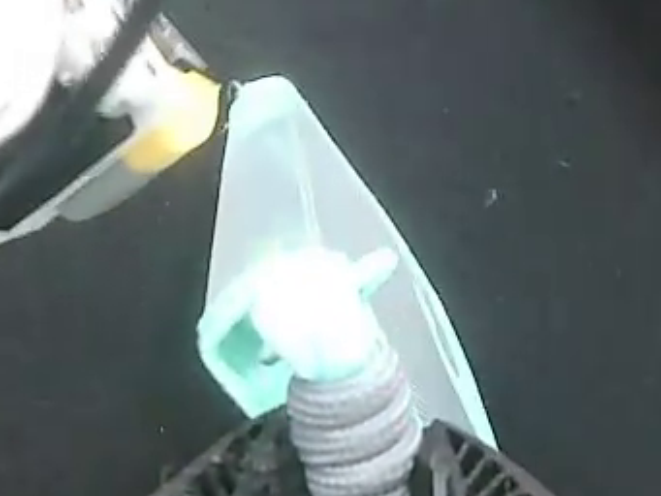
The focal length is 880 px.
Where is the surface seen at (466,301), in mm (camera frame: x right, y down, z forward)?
(59, 23, 381)

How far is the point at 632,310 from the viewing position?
1.317 ft

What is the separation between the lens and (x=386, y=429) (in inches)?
4.86

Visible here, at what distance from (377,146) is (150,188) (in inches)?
3.96

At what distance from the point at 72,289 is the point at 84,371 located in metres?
0.031

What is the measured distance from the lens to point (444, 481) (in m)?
0.118

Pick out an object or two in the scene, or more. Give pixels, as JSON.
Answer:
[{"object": "grey cord", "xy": [353, 477]}]

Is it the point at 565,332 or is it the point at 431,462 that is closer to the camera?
the point at 431,462

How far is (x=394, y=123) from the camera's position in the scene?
402mm

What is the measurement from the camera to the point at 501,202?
15.84 inches

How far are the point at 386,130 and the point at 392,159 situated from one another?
0.014 metres

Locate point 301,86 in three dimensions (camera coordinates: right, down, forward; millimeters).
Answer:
(-12, -70, 396)

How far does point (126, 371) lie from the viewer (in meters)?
0.333

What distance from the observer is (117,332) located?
1.108ft

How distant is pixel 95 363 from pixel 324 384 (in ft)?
0.742

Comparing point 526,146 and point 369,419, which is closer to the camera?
point 369,419

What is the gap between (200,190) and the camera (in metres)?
0.366

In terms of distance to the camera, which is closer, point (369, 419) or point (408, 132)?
point (369, 419)
